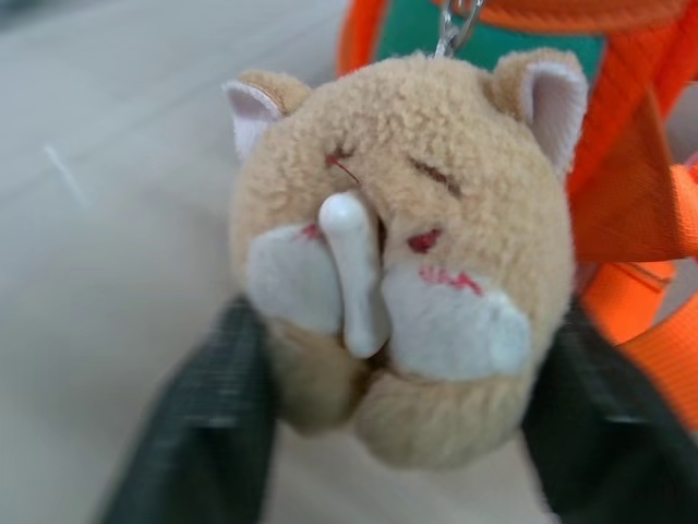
- the beige plush toy at (402, 250) how wide
I need it in inches.
- Approximately 2.3 inches
